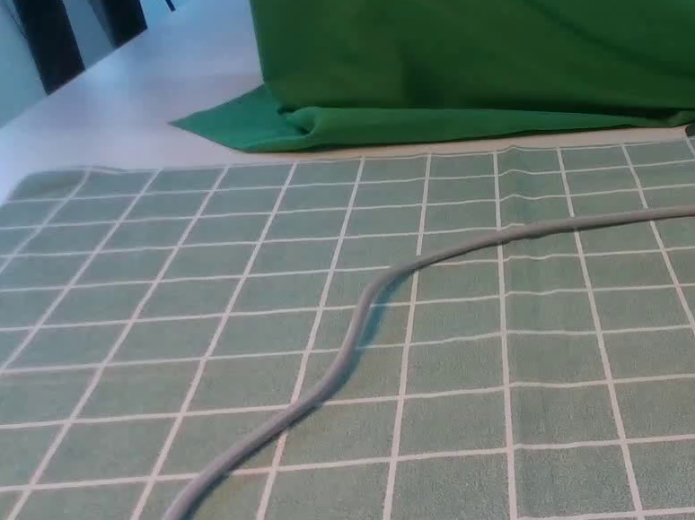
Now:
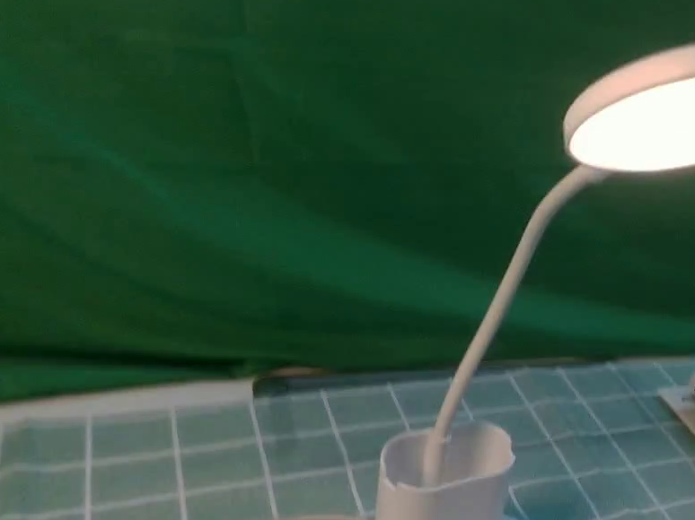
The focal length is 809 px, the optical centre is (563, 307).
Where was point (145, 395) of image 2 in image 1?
[599, 133]
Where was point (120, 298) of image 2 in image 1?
[581, 44]
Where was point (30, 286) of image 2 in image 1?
[514, 34]
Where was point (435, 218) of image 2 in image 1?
out of view
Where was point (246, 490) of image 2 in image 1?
[693, 189]
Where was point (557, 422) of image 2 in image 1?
out of view
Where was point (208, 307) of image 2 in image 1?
[650, 51]
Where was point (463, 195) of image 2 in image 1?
out of view
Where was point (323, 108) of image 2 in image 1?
out of view
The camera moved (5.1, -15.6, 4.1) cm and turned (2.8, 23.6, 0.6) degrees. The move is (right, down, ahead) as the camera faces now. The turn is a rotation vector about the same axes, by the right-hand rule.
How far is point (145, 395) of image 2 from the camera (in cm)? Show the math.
In image 1: (599, 133)
Lens distortion: small
With the camera's turn undone = (599, 133) rotated by (-2.8, -23.6, -0.6) degrees = (251, 165)
Disparity in y = 165 - 395 = -230 px
Pixels from centre = 165 - 307 = -142 px
Depth = (focal length × move down - pixels from centre × move ahead) / disparity = (809 × (-15.6) - (-142) × 4.1) / (-230) = (-12620.4 - (-582.2)) / (-230) = -12038.2 / (-230) = 52.3 cm
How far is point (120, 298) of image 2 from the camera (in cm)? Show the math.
In image 1: (581, 44)
Lens distortion: small
With the camera's turn undone = (581, 44) rotated by (-2.8, -23.6, -0.6) degrees = (230, 70)
Disparity in y = 70 - 298 = -228 px
Pixels from centre = 70 - 307 = -237 px
Depth = (focal length × move down - pixels from centre × move ahead) / disparity = (809 × (-15.6) - (-237) × 4.1) / (-228) = (-12620.4 - (-971.7)) / (-228) = -11648.7 / (-228) = 51.1 cm
